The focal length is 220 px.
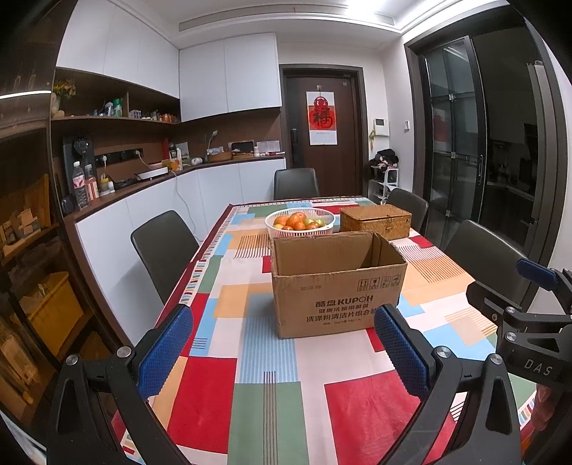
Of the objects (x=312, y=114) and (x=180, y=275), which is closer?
(x=180, y=275)

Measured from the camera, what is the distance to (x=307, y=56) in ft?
5.847

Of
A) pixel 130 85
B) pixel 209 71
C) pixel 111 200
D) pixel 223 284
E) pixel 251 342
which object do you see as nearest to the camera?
pixel 251 342

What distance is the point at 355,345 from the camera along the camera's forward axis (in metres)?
0.365

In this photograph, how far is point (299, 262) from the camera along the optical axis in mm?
481

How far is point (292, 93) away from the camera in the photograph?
83.61 inches

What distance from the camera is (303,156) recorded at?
2452 mm

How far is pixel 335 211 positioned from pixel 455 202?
3.981ft

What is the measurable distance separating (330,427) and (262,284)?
1.296 ft

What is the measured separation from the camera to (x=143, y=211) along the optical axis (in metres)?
1.114

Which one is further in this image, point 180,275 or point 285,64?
point 285,64

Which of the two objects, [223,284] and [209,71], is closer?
[223,284]

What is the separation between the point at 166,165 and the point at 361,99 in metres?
2.178

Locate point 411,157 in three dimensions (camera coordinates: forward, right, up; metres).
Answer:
(1.802, 1.270, 0.858)

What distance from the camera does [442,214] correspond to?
161.2cm

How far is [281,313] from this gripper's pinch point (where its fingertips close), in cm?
24.7

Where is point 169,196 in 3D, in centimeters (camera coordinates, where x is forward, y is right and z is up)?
(143.5, -83.7, 34.7)

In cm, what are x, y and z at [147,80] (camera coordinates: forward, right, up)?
(109.3, -104.7, 125.6)

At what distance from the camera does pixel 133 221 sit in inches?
39.86

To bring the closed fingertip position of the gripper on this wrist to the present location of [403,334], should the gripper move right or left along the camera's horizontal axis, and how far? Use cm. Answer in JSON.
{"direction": "right", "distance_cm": 5.4}

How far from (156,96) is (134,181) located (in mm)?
822

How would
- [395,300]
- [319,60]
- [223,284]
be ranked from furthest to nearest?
[319,60], [223,284], [395,300]

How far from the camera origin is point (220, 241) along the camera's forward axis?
32.35 inches

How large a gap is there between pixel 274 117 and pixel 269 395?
7.860 feet

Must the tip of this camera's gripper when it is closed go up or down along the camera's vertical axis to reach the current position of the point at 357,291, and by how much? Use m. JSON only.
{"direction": "down", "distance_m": 0.045}

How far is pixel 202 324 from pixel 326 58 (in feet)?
8.918

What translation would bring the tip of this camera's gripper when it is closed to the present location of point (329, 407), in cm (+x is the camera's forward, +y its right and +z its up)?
(12.8, 7.0, -21.2)
